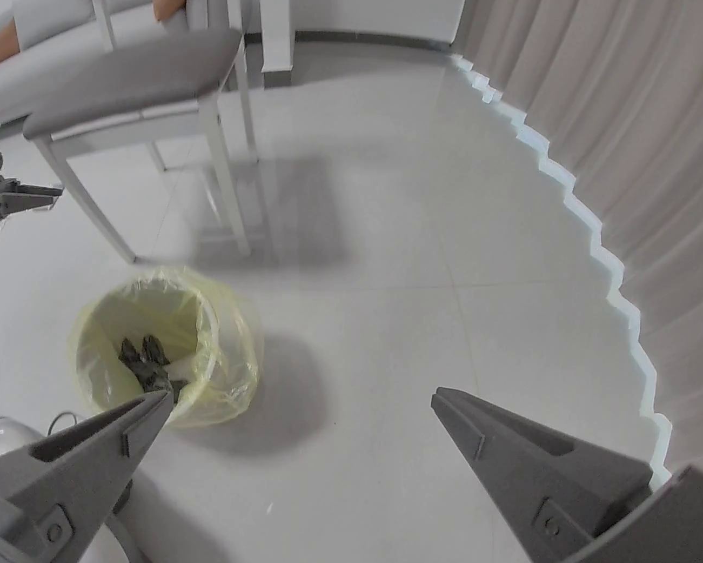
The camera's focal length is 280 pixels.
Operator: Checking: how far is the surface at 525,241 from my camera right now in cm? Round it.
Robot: 83 centimetres
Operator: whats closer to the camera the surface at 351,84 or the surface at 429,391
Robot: the surface at 429,391
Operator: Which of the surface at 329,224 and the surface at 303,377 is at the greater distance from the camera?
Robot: the surface at 329,224
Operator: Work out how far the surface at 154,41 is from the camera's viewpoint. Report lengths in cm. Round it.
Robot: 38 centimetres
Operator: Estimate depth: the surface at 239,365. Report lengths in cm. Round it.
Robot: 34 centimetres
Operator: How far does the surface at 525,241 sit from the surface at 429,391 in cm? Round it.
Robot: 57 centimetres
